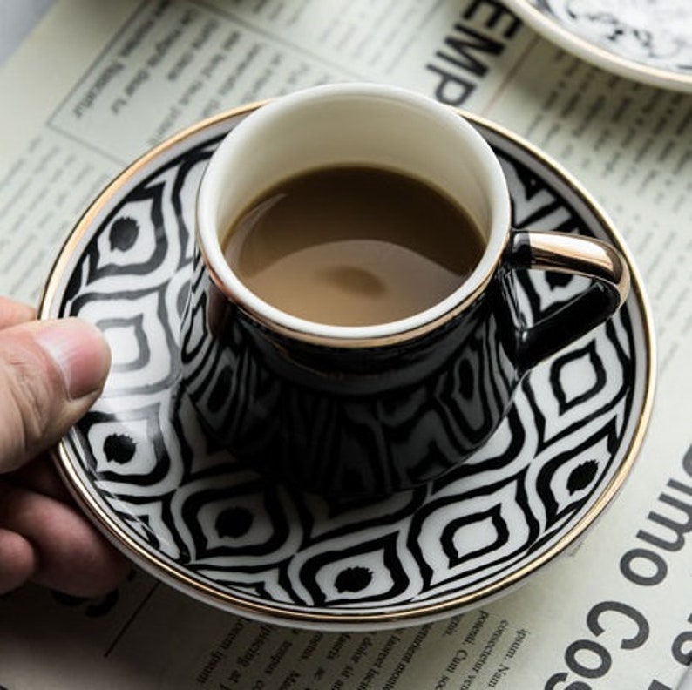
Prompt: Say the depth of the patterned saucer located at column 298, row 529. In cm, please. Number only.
Response: 40.5

Prompt: Does the camera see the spot at column 244, row 81 from a shorter distance than the black and white patterned cup located at column 383, row 366?
Response: no

Prompt: Looking at this photo, what's the depth of the cup handle located at column 578, row 307, in cm? Number only.
Response: 39.3

Prompt: What is the depth value of the spot at column 454, row 515, in cm? Number only.
Response: 40.6

Prompt: dist the black and white patterned cup located at column 383, row 366 to the cup handle located at column 578, row 307, in cm? Number only.
Response: 4.6

